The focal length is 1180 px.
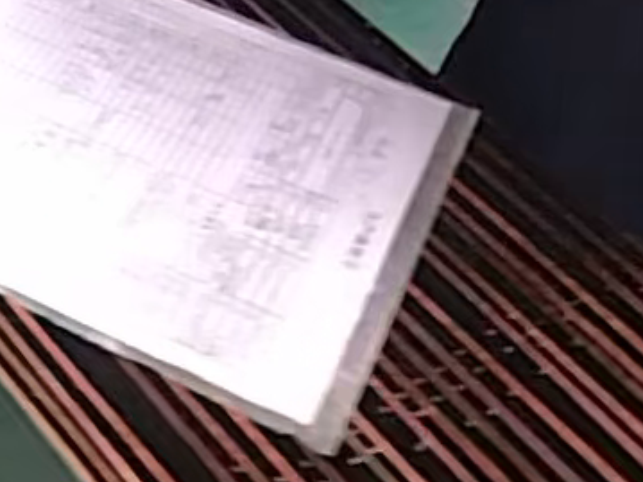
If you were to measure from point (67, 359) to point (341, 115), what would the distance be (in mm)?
199

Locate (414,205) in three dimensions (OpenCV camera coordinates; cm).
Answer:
(4.5, -1.7, 57.3)

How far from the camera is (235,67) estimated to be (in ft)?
1.989

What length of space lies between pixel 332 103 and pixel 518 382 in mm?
171

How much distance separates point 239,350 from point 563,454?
0.144 metres

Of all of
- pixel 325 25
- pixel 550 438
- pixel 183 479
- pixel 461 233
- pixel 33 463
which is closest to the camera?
pixel 183 479

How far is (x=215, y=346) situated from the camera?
0.501 m

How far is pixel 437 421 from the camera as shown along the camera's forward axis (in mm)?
507

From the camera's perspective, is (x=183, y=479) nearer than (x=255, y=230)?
Yes

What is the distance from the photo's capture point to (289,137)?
23.11 inches

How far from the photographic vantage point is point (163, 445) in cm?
46.7

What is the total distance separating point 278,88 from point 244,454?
0.207 metres

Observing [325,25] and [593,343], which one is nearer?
[593,343]

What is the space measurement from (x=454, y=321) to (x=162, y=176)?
0.151m

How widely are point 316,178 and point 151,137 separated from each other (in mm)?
83

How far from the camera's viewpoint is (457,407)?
514mm

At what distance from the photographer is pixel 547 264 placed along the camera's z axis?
22.53 inches

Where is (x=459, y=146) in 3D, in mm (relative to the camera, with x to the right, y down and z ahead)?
(69, -48, 600)

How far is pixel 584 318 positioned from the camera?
556 millimetres

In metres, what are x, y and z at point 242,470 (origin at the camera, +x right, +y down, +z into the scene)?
(-0.031, 0.091, 0.470)

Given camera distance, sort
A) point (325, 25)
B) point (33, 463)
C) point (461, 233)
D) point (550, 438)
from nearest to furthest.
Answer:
point (550, 438), point (461, 233), point (325, 25), point (33, 463)

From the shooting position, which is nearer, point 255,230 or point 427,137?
point 255,230

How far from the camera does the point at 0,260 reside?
0.505m
